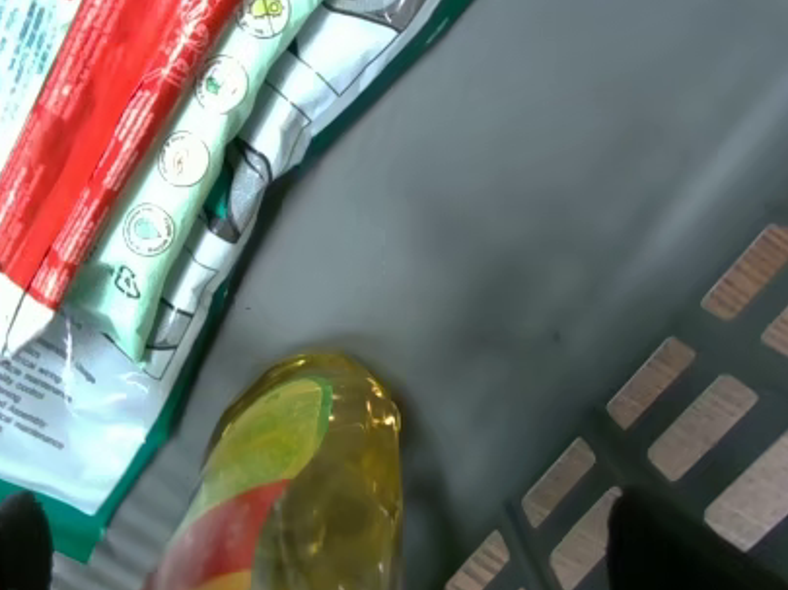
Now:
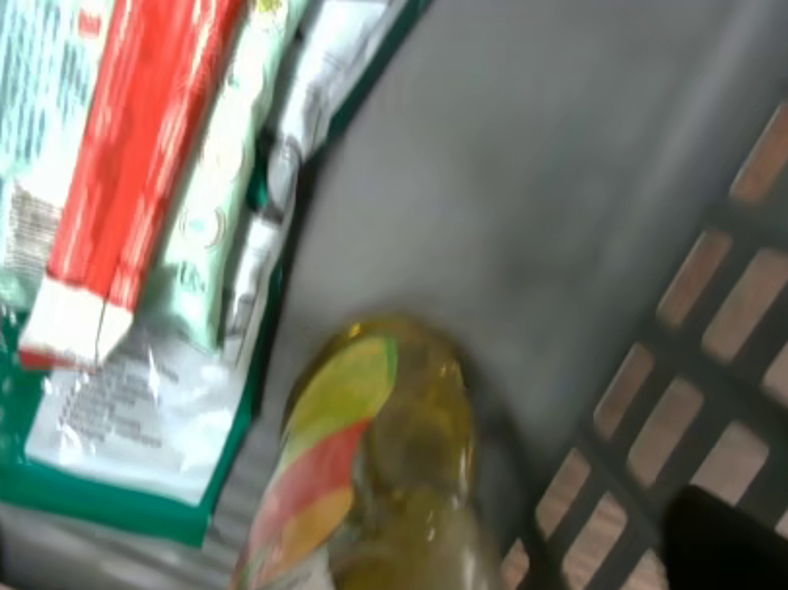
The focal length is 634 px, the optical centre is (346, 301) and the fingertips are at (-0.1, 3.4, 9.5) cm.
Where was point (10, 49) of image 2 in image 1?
out of view
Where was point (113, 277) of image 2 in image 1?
[39, 268]
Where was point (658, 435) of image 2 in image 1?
[586, 541]
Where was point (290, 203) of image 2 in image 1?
[251, 220]
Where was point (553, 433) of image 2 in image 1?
[479, 508]
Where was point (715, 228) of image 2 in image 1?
[679, 339]
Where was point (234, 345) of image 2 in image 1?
[162, 357]
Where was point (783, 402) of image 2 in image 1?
[724, 541]
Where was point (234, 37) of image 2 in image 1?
[222, 36]
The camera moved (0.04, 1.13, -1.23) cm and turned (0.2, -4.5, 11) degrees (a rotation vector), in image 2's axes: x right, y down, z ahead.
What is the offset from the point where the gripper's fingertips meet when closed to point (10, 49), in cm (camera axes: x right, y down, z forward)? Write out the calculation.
Same point in image 1: out of view, so can't triangulate
Depth ≈ 15.2 cm
Right of the camera ≈ -8.2 cm
Down from the camera ≈ -6.1 cm
From the fingertips = (right, down, depth) - fingertips = (-8.2, -6.1, 15.2) - (-0.1, 3.4, 9.5) = (-8.1, -9.5, 5.7) cm
Would the fingertips close on that exact spot? no
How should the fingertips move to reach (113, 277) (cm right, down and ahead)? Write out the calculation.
Same point in image 1: (39, 268)
Lens distortion: small
Corrected for the turn = (39, 268) rotated by (-0.2, 4.5, -11) degrees = (98, 324)
Shift in y = 324 - 277 = 47 px
Pixels from centre = 324 - 301 = 23 px
Depth = (focal length · move down - pixels from centre · move ahead) / shift = (634 · 1.13 - 23 · (-1.23)) / 47 = (716.42 - (-28.29)) / 47 = 744.71 / 47 = 15.8 cm
Right of the camera = (x - centre x) · depth / focal length = (113 - 346) · 15.8 / 634 = -5.8 cm
Down from the camera = (y - centre y) · depth / focal length = (277 - 301) · 15.8 / 634 = -0.6 cm
From the fingertips = (right, down, depth) - fingertips = (-5.8, -0.6, 15.8) - (-0.1, 3.4, 9.5) = (-5.7, -4.0, 6.3) cm
Would the fingertips close on that exact spot? no
